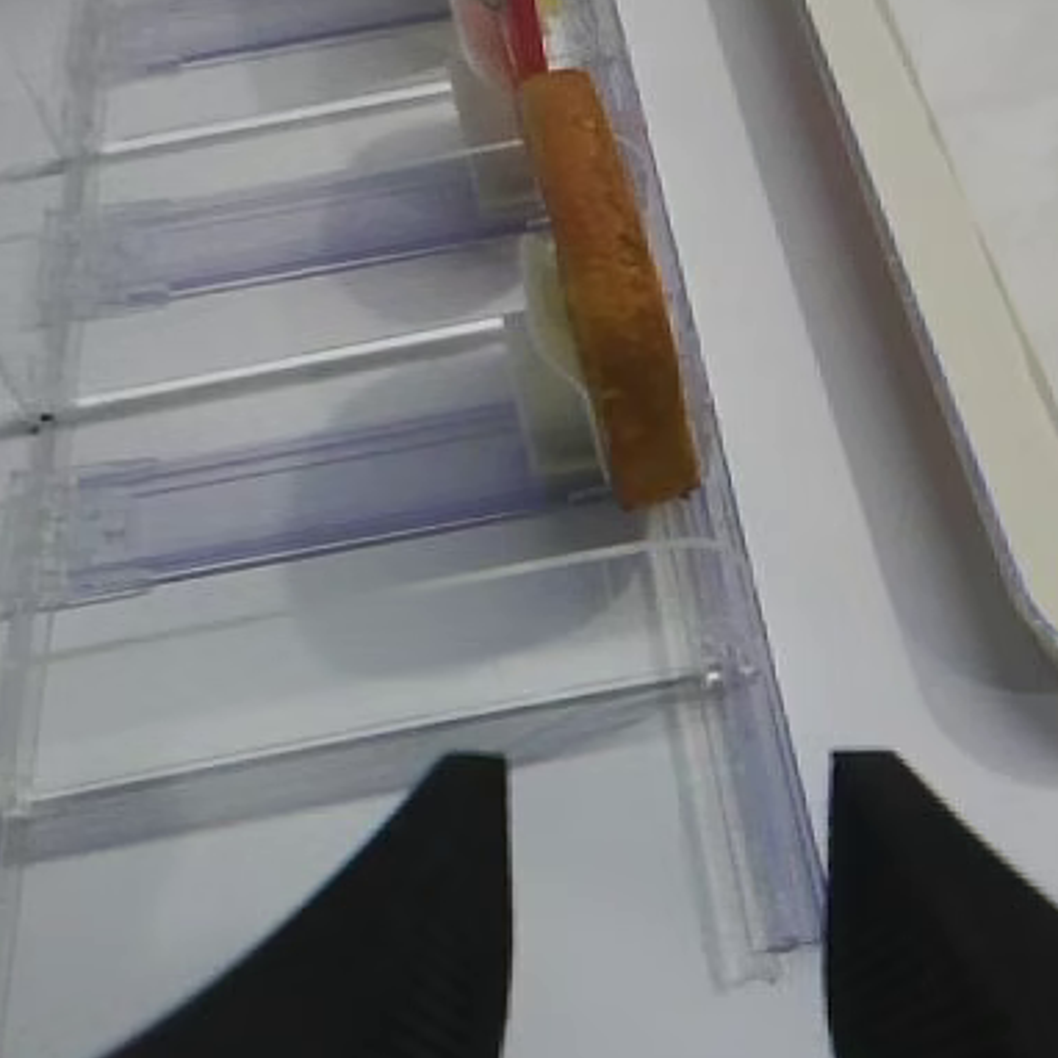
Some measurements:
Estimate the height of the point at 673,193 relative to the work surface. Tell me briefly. It's 0.0 centimeters up.
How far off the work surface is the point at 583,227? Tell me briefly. Its height is 9.5 centimeters.
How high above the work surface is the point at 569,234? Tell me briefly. It's 9.4 centimeters up.
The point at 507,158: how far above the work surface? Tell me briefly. Its height is 2.4 centimeters.
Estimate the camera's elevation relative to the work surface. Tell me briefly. It's 28.0 centimeters up.
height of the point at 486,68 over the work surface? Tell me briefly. It's 5.4 centimeters up.
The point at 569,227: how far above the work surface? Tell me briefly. It's 9.5 centimeters up.
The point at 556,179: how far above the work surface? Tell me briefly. Its height is 9.7 centimeters.
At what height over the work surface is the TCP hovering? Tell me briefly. The drop is 16.4 centimeters.
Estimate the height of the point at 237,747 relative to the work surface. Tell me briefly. It's 0.0 centimeters up.
